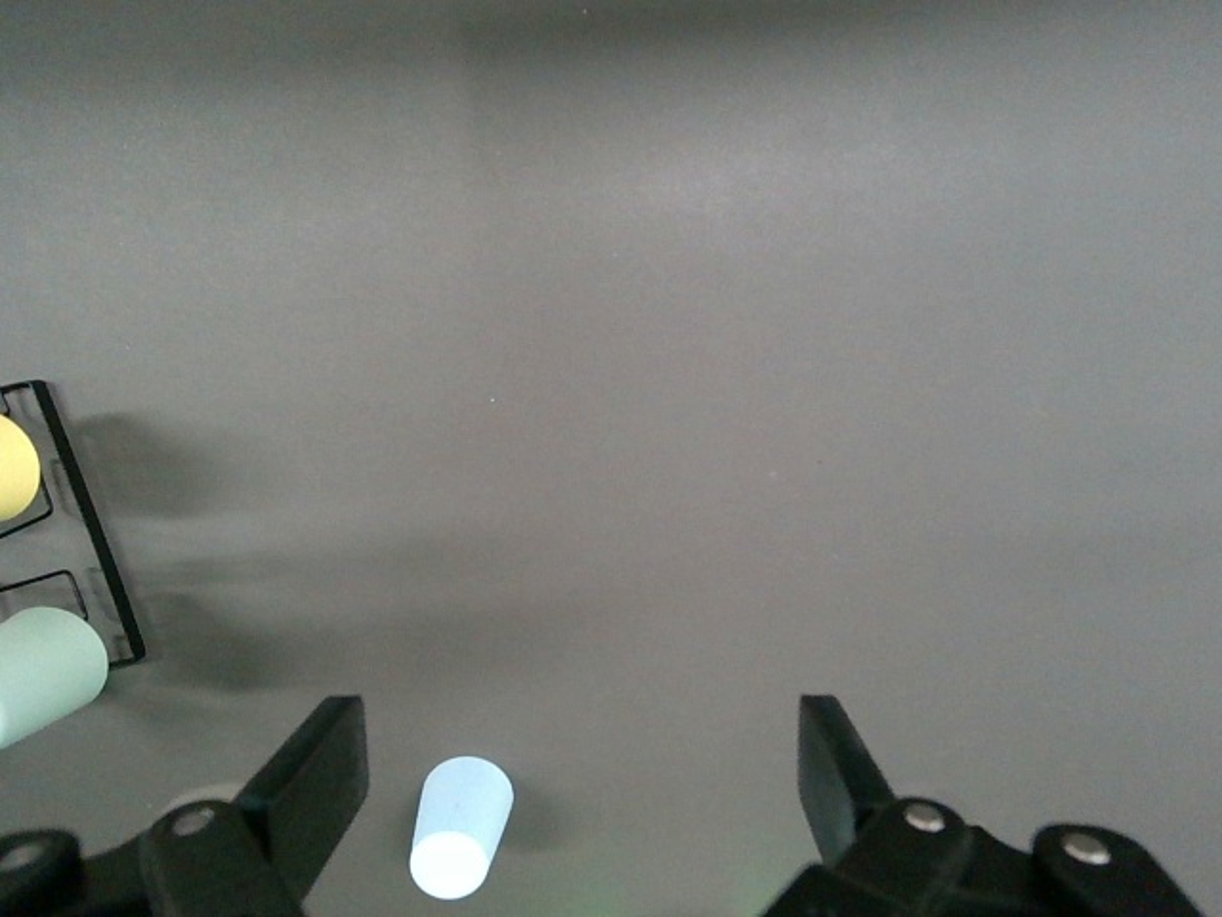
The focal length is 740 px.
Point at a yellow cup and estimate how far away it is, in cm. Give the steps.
Location: (20, 459)
Edge pixels: (20, 428), (20, 512)
Span in pixels = 512 - 428 = 84 px
Real span ~ 5.4 cm
Distance from the camera = focal length * real span / span in pixels = 740 * 5.4 / 84 = 47.6 cm
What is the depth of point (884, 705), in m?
0.610
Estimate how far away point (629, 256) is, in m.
0.532
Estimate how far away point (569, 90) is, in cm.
50.9
